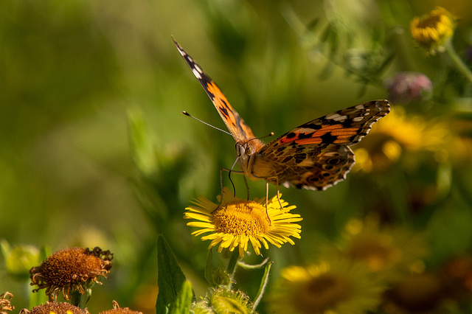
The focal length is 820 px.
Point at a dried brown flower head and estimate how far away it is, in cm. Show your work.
Location: (71, 270)
Endpoints: (30, 284), (112, 257)
Size in the image = √((112 - 30)² + (284 - 257)²) = 86 px
True size ≈ 1.6 cm
Depth = focal length × true size / size in the image = 820 × 1.6 / 86 = 15.3 cm
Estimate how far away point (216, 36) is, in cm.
24.8
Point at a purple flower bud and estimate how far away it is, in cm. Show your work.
Location: (408, 87)
Endpoints: (386, 87), (432, 86)
Size in the image = √((432 - 386)² + (87 - 86)²) = 46 px
True size ≈ 1.1 cm
Depth = focal length × true size / size in the image = 820 × 1.1 / 46 = 19.6 cm
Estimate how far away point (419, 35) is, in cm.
18.4
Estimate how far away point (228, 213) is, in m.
0.167
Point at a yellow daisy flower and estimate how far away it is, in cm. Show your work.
Location: (244, 222)
Endpoints: (184, 216), (300, 226)
Size in the image = √((300 - 184)² + (226 - 216)²) = 116 px
True size ≈ 2.4 cm
Depth = focal length × true size / size in the image = 820 × 2.4 / 116 = 17.0 cm
